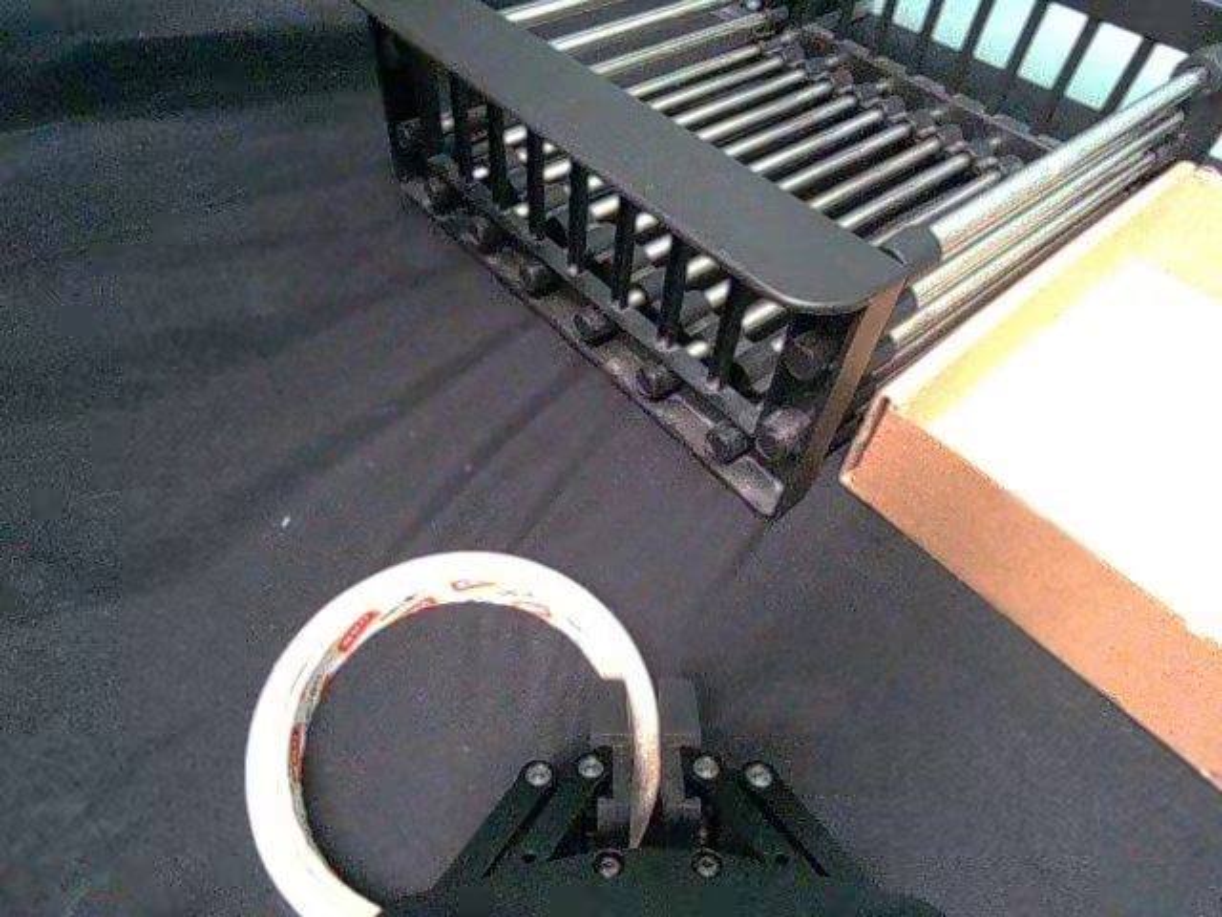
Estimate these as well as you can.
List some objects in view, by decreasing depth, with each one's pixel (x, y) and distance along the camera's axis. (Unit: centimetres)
- cardboard box: [1058, 453], 24.5 cm
- black metal dish rack: [751, 216], 16.6 cm

